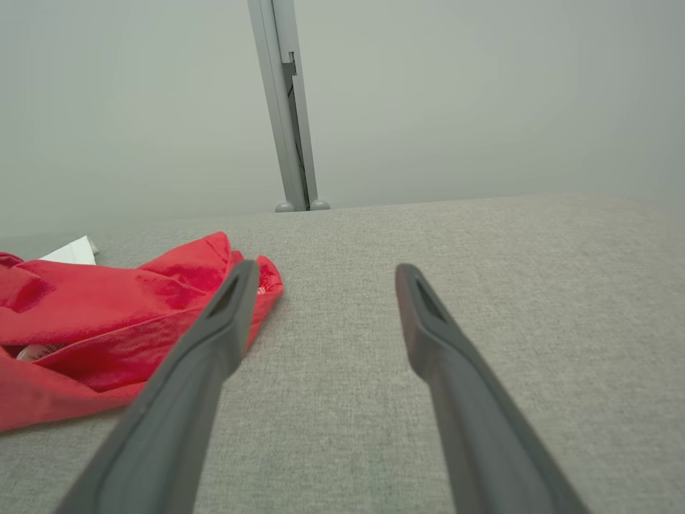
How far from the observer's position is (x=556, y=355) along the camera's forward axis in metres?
0.195

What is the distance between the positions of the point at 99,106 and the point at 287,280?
1.902 ft

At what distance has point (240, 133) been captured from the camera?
0.609 meters

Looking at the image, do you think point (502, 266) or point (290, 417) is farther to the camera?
point (502, 266)

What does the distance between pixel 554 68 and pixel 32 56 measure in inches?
33.61

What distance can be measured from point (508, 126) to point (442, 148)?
0.366 ft

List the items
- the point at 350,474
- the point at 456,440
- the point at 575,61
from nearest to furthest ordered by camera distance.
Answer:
the point at 456,440 < the point at 350,474 < the point at 575,61

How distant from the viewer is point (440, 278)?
25.9cm

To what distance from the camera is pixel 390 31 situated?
516mm

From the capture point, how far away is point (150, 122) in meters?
0.601

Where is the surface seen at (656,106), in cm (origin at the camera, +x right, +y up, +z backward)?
(50.6, 24.3, -55.2)

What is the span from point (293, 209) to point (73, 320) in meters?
0.527

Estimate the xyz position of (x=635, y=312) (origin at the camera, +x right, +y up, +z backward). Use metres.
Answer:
(0.181, -0.034, -0.216)

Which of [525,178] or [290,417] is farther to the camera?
[525,178]

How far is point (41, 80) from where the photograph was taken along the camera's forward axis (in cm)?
56.3

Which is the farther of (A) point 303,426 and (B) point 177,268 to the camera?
(B) point 177,268

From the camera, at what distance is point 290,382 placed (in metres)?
0.190

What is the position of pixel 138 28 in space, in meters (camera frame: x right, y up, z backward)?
(-0.322, 0.360, -0.520)

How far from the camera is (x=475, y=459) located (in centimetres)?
6.0

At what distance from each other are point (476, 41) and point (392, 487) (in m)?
0.591

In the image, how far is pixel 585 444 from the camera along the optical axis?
15.5 centimetres

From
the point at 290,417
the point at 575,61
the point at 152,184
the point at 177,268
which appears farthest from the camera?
the point at 152,184
